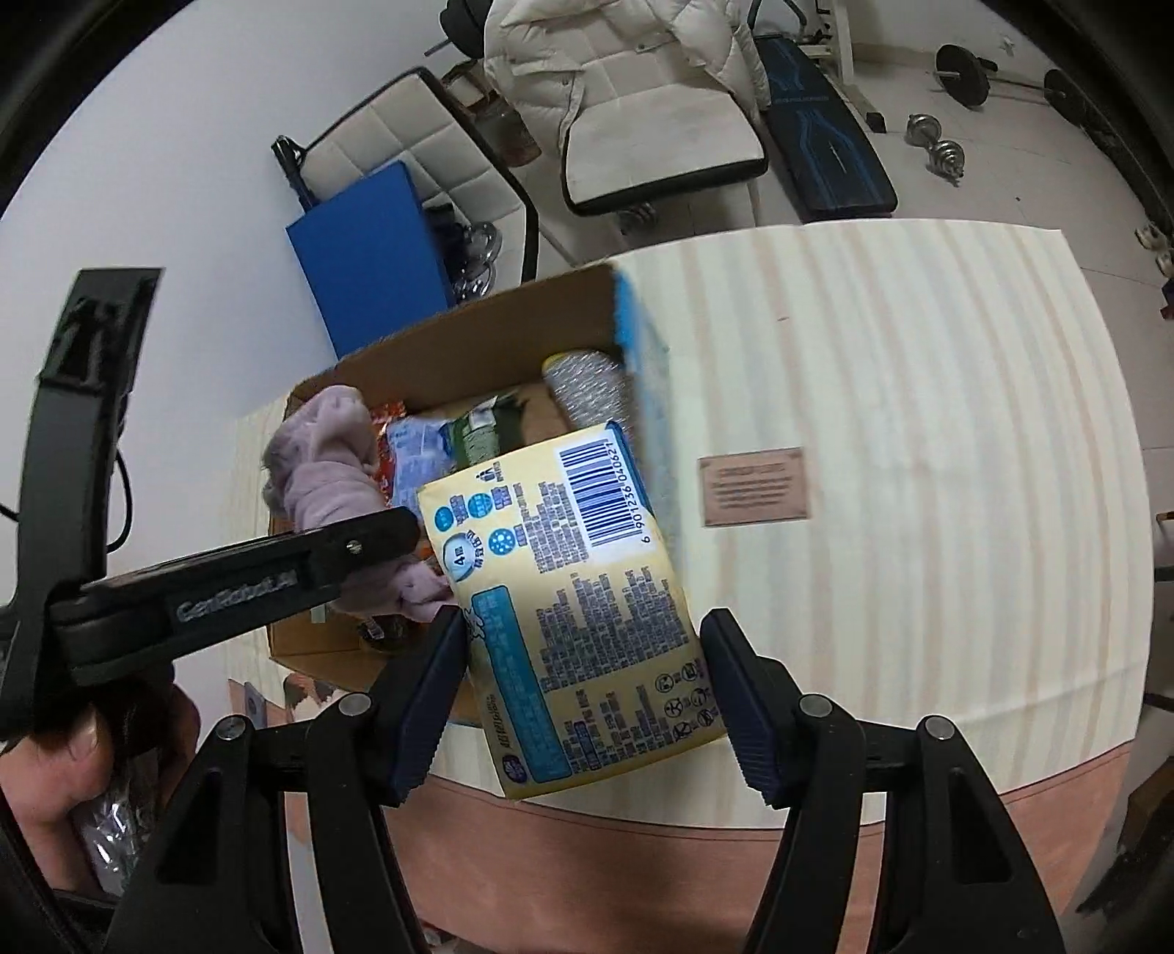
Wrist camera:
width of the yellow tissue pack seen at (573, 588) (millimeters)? 54
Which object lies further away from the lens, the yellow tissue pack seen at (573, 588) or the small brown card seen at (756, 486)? small brown card
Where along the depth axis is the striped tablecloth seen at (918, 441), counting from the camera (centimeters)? 24.1
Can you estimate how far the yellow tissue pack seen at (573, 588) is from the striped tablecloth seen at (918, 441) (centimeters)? 26.9
